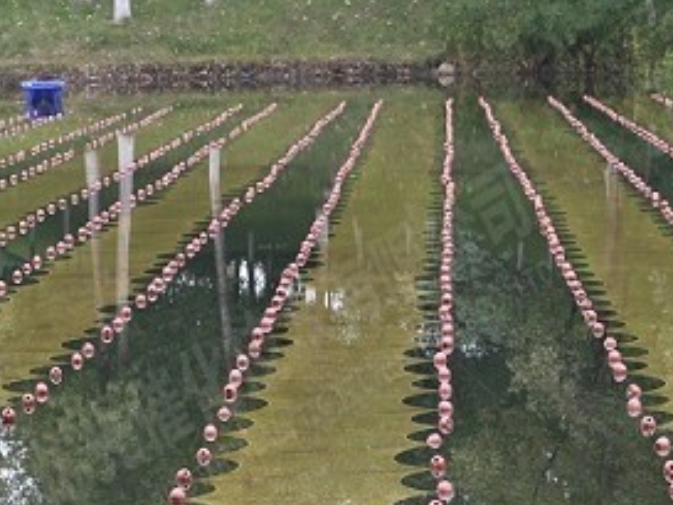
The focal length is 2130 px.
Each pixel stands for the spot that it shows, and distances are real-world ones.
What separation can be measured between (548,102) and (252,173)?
11.8 metres

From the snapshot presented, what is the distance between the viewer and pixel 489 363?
1219cm

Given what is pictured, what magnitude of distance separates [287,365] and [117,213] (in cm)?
773

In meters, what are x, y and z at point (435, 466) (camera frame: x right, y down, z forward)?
(0.44, 0.97, 9.64)

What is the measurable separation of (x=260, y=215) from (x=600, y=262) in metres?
4.23

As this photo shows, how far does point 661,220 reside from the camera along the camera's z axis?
1842 cm

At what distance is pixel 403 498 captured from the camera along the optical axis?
30.2 feet

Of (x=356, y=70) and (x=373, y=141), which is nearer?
(x=373, y=141)

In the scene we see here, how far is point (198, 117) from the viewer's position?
3282 cm

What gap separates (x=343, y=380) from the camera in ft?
39.1

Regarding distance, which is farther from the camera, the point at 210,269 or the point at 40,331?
the point at 210,269

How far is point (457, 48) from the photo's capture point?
4129 cm

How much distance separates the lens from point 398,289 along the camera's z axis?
15.1 metres

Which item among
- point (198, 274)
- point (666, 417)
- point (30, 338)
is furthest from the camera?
point (198, 274)

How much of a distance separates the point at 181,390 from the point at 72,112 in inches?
958

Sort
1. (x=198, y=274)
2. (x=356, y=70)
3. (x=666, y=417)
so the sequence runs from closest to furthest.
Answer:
(x=666, y=417) < (x=198, y=274) < (x=356, y=70)

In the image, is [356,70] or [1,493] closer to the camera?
[1,493]

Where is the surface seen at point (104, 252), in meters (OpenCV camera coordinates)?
(-1.88, 0.00, 17.22)

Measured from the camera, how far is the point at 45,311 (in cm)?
1433

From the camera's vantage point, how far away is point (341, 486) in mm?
9507

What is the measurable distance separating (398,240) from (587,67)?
75.3ft

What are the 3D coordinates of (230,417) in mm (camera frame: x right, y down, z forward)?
(-540, 843, 10860)

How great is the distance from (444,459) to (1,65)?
3430 cm
